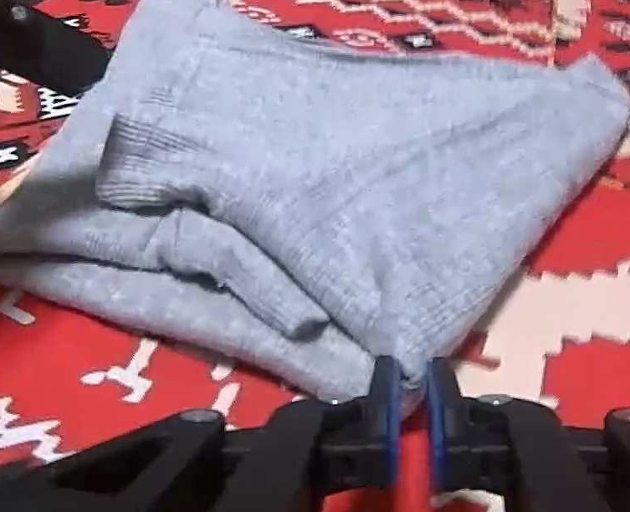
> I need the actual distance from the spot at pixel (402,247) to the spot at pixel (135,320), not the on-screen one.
approx. 94 millimeters
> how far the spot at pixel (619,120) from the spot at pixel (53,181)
approx. 269 millimeters
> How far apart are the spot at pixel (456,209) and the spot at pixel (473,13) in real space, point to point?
approx. 258 millimeters
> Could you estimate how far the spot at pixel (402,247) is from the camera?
approx. 211 millimeters
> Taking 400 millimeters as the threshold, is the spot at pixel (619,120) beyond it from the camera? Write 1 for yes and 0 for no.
0
